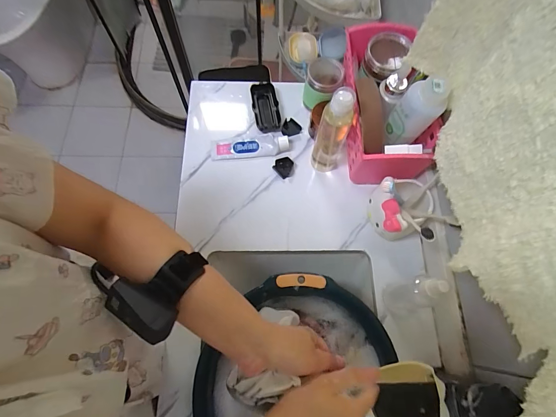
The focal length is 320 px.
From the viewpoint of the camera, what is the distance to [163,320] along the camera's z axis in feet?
0.975

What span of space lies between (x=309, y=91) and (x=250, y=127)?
141 millimetres

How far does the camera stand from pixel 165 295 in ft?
1.054

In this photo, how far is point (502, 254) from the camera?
0.324 metres

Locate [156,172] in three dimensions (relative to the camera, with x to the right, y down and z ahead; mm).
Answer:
(-639, -186, 1685)

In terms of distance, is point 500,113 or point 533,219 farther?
point 500,113

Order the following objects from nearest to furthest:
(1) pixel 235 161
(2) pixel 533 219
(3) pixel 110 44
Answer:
1. (2) pixel 533 219
2. (1) pixel 235 161
3. (3) pixel 110 44

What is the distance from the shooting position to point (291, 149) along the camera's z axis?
656 millimetres

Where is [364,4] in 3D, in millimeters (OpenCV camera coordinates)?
(212, -498, 783)

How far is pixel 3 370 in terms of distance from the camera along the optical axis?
0.736 feet

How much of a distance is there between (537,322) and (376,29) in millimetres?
523

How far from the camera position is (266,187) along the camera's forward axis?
623mm

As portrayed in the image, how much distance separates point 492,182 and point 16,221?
0.482 m

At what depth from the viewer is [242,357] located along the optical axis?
32.8 centimetres

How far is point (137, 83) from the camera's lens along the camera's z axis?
1743mm

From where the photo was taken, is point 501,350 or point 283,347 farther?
point 501,350

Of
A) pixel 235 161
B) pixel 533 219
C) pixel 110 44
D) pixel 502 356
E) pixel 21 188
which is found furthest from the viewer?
pixel 110 44

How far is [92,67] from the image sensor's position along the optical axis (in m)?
1.836

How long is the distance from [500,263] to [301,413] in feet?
0.835

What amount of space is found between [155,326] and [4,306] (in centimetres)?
11.5

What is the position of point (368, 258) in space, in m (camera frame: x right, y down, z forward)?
(0.170, 0.093, 0.598)

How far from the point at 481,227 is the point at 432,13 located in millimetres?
298

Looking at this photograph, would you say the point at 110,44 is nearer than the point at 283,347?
No
